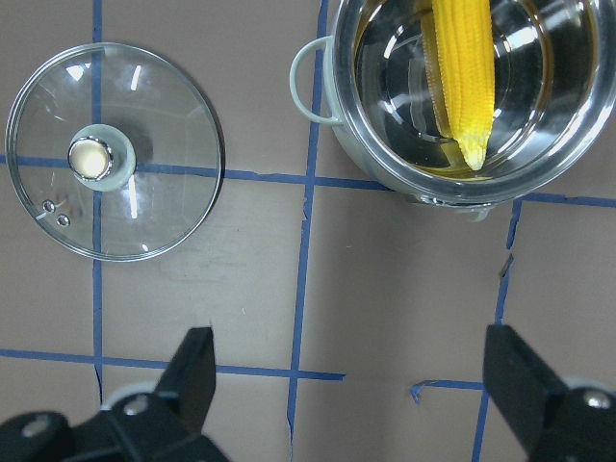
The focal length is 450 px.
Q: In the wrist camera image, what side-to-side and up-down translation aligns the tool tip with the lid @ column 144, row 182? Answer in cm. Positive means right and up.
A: (-21.3, 1.8)
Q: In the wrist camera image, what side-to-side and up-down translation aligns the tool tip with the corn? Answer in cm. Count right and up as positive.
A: (11.5, 12.0)
